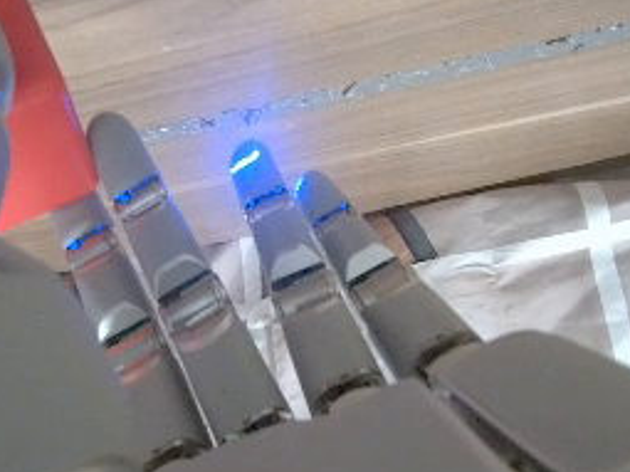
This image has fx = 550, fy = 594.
How far away does pixel <473, 48> sit from the point where this was shot (mm)?
=> 307
Depth reading at pixel <586, 171> (mm)?
=> 549
Relative to the camera, is pixel <416, 228> nearer than pixel <48, 114>?
=> no
